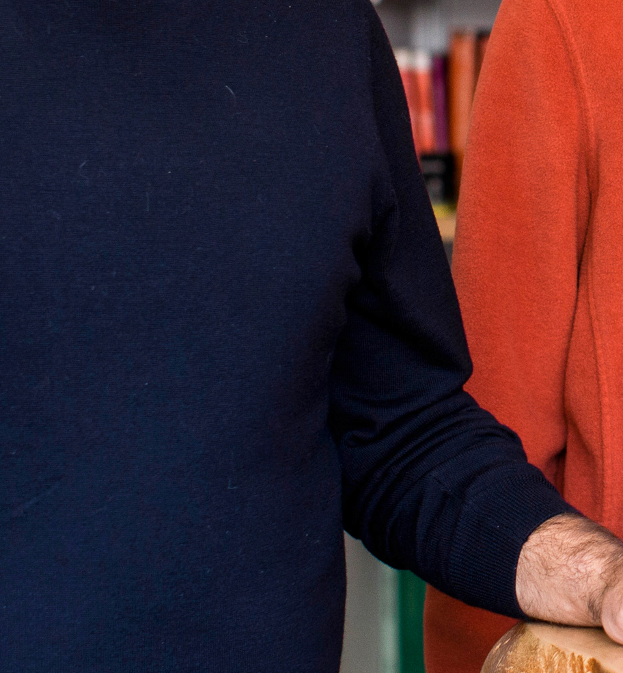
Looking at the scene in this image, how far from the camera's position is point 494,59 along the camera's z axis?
5.36 feet

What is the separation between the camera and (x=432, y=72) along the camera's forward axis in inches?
129

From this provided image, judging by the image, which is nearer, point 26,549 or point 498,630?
point 26,549

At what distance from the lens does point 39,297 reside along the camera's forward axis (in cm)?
114

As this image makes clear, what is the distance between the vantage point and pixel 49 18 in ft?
3.95

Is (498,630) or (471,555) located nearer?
(471,555)

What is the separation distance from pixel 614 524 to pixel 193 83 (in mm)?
575

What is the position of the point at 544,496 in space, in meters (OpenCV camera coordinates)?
(0.18, 0.12, 1.33)

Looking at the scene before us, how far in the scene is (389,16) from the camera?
3.28m

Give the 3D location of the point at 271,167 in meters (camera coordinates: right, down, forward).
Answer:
(-0.03, -0.12, 1.25)

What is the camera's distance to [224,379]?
3.91 ft

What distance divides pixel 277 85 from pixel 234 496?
31 centimetres

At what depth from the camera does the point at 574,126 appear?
5.15 ft

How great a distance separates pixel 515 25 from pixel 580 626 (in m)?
0.64

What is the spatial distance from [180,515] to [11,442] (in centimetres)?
12

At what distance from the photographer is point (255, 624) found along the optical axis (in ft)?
3.98

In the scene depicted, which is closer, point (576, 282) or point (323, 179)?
point (323, 179)

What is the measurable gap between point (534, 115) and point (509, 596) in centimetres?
49

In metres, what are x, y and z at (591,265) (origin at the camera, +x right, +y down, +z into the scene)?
(0.25, -0.06, 1.57)

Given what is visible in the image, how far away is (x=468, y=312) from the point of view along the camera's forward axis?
1589 mm

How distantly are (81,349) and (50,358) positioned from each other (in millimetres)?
22
